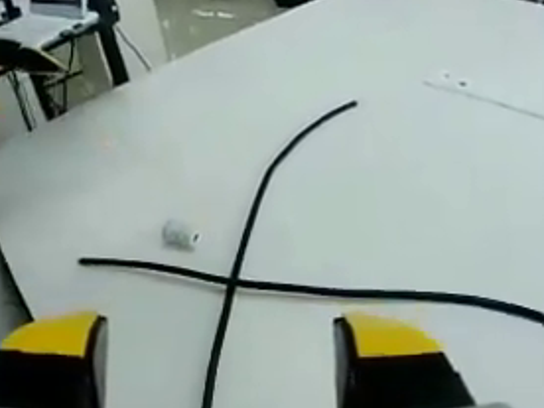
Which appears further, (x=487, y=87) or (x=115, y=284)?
(x=487, y=87)

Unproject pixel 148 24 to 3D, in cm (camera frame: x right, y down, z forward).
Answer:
(-66.4, -96.4, 202.2)

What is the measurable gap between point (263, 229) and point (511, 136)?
31.5 centimetres

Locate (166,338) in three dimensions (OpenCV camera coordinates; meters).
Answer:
(-0.079, 0.107, 0.305)

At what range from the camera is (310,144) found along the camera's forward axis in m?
0.481

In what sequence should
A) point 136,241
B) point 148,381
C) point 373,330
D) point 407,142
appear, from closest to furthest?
point 373,330 → point 148,381 → point 136,241 → point 407,142

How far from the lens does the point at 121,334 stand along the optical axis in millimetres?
309

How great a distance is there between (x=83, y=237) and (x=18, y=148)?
0.291 m

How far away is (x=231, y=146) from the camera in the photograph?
19.65 inches

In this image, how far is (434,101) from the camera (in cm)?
52.1

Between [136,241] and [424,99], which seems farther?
[424,99]

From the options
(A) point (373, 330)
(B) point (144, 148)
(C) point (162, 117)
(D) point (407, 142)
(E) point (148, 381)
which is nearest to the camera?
(A) point (373, 330)

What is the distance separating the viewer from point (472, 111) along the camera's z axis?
48.9 cm

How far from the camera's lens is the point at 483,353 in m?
0.256

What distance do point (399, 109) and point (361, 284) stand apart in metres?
0.283

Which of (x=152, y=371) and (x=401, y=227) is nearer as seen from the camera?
(x=152, y=371)

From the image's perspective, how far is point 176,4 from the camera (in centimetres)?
421.6

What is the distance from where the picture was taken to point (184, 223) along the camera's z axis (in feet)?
1.314

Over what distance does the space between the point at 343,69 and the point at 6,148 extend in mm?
569

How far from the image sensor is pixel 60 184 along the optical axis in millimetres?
481

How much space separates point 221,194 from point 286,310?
0.164m

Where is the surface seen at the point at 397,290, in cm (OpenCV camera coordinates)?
(9.9, 7.0, 31.3)

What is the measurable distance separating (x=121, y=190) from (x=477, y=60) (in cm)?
58.2
